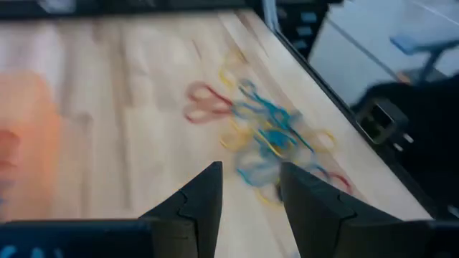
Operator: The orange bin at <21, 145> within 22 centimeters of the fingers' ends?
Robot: No
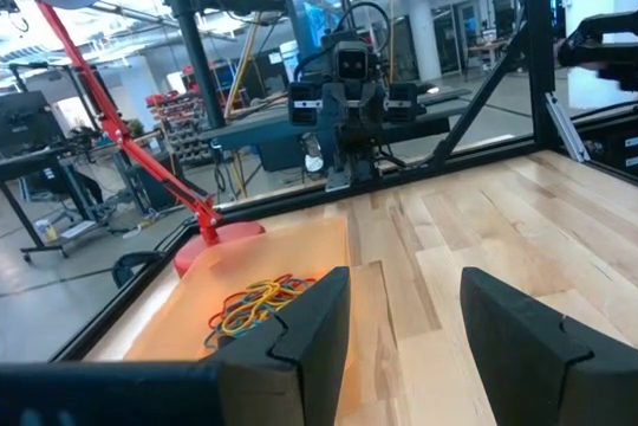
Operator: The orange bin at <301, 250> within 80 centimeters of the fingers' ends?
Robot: Yes
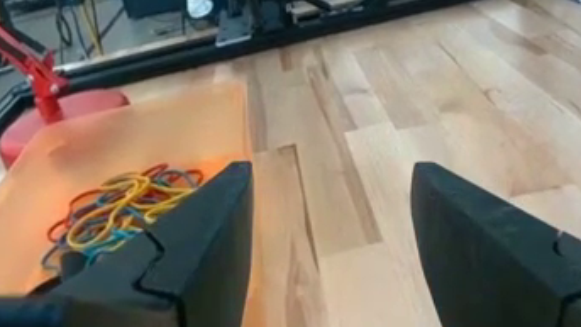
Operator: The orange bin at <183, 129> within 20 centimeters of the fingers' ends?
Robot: No
